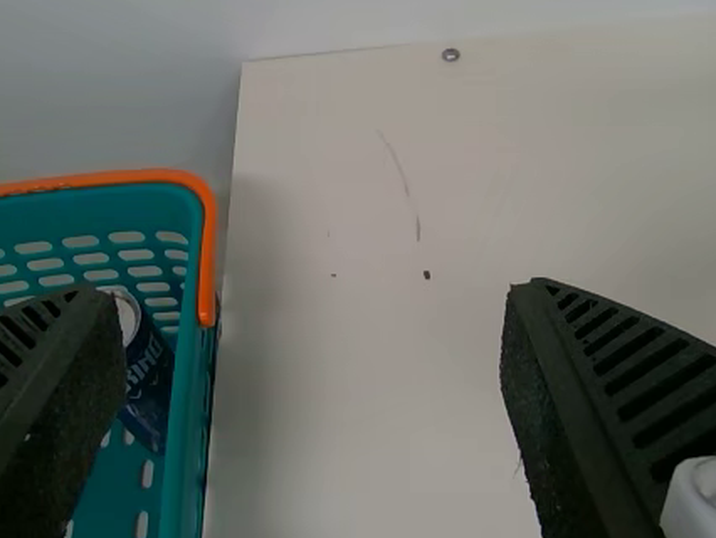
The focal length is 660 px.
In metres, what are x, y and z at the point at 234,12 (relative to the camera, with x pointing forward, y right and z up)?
(0.497, -0.096, 0.198)

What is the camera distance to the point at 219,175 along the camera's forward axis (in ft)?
2.095

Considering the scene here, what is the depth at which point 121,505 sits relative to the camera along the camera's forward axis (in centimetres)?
48.8

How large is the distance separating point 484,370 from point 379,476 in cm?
8.3

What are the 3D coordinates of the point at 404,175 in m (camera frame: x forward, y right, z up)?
(0.453, 0.032, 0.065)

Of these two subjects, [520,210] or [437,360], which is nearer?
[437,360]

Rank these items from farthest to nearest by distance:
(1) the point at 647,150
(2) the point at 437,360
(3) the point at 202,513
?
(1) the point at 647,150 > (2) the point at 437,360 > (3) the point at 202,513

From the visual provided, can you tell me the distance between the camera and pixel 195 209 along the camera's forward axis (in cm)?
38.0

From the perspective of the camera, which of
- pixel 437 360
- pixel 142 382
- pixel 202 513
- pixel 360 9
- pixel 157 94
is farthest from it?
pixel 157 94

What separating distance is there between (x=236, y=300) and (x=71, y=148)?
302mm

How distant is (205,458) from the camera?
0.359m

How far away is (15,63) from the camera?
52.4cm

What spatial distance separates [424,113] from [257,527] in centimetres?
30.4

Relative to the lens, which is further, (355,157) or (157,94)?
(157,94)

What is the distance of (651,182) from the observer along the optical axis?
0.432 meters

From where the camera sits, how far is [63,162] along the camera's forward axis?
0.617 meters

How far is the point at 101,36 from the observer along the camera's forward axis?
20.02 inches

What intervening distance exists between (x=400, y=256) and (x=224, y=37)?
0.242 meters

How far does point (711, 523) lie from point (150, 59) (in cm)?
54.4

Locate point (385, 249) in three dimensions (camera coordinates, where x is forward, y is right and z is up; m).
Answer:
(0.421, 0.018, 0.013)

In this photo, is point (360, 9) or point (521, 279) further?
point (360, 9)

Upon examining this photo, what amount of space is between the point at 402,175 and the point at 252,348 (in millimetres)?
158

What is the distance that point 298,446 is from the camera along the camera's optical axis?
357mm
